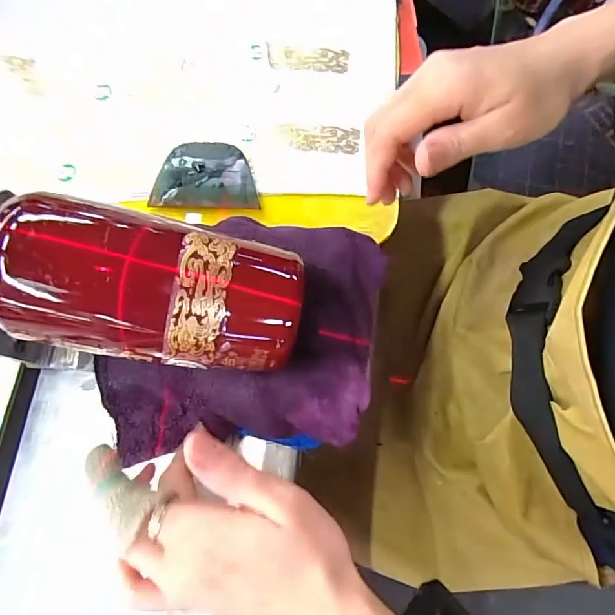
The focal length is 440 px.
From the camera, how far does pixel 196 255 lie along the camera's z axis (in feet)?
0.759

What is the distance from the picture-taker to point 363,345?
1.013ft

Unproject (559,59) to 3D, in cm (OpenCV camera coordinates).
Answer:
(14.4, -14.2, 25.1)

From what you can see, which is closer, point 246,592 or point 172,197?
point 246,592

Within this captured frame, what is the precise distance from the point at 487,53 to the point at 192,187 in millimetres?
229

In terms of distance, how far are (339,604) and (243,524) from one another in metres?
0.061

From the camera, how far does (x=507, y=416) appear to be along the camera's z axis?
1.103 feet

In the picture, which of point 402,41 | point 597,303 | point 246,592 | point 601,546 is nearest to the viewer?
point 597,303

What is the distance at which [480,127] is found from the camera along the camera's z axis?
0.823 ft

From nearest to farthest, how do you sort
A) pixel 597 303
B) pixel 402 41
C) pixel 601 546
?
pixel 597 303 < pixel 601 546 < pixel 402 41

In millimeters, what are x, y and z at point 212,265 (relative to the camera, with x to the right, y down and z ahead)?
(-50, -22, 231)

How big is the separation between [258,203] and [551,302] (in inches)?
9.28

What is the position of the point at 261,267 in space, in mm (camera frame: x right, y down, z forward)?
(-27, -24, 258)

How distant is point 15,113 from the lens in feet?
1.268

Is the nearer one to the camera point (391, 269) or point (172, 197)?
point (172, 197)

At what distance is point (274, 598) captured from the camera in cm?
21.5

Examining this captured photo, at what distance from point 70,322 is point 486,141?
0.827 feet

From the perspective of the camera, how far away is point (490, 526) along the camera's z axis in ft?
1.224

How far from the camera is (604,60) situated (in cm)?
25.4

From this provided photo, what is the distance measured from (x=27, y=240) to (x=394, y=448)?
359 millimetres

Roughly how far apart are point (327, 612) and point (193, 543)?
7.4 centimetres

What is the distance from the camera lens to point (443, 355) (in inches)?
16.55

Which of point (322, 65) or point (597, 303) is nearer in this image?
point (597, 303)
